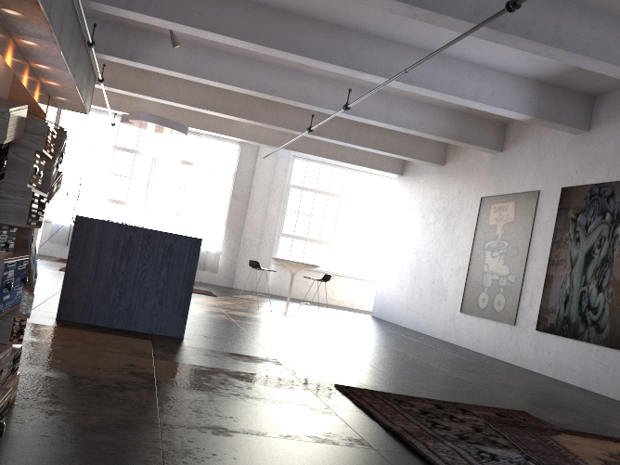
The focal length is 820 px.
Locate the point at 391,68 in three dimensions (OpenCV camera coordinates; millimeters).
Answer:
(1057, -2128, 10717)

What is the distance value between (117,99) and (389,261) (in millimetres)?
7061

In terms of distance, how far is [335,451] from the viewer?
13.3 feet

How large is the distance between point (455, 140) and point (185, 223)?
31.5ft

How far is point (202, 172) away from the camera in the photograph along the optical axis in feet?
70.8

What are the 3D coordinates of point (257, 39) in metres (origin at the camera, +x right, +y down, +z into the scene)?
(-0.64, -2.38, 10.38)

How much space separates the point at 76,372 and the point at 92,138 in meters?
16.7

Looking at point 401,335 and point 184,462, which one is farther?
point 401,335

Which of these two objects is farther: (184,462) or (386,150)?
(386,150)

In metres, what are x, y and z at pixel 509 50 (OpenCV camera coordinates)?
(2.46, -2.25, 10.09)

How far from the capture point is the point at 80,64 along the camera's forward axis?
11546 mm

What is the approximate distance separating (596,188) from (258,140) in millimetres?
9838

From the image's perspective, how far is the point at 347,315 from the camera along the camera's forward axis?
18186 millimetres

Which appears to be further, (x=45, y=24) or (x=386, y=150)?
(x=386, y=150)

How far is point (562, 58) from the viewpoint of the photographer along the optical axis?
8.34 meters

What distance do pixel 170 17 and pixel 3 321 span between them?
722 centimetres

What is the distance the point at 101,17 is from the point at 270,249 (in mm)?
10083

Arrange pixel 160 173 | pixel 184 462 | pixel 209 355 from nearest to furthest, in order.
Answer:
pixel 184 462
pixel 209 355
pixel 160 173

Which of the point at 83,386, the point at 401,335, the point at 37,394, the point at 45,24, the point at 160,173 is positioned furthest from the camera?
the point at 160,173

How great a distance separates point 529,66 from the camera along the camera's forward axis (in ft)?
34.6

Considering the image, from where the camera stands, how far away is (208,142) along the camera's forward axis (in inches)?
851

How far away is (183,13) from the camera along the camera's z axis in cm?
1021

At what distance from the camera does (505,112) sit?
11.2 m
